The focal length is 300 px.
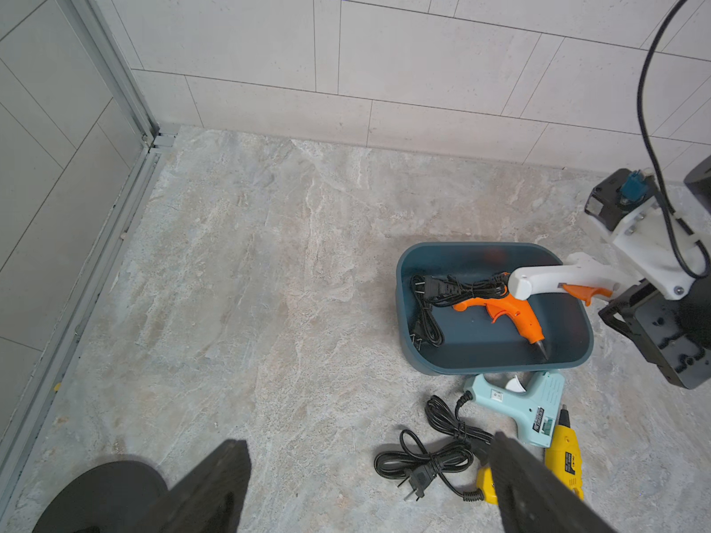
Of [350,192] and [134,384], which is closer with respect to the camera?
[134,384]

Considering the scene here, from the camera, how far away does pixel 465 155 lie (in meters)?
0.593

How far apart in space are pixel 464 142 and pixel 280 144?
345 mm

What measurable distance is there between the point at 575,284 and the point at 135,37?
671mm

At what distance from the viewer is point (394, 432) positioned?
0.339 meters

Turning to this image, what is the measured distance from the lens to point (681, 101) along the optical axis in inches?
19.49

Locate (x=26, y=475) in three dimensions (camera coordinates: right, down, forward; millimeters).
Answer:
(-317, 189, 297)

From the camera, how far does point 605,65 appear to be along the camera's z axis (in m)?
0.467

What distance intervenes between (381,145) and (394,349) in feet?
1.260

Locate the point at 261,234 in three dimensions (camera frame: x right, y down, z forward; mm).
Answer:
(-138, -42, 450)

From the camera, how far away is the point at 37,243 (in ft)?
1.266

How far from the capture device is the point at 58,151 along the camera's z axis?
0.410m

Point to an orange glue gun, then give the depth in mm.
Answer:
(511,313), 408 mm

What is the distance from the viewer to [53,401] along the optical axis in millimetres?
332

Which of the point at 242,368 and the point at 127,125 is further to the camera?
the point at 127,125

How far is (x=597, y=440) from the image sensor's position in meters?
0.348

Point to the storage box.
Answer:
[403,285]

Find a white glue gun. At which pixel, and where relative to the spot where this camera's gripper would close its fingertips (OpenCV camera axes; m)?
(553, 279), offset (0.202, -0.041, 0.207)

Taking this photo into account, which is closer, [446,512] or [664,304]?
[664,304]

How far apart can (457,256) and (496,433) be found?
0.349 meters
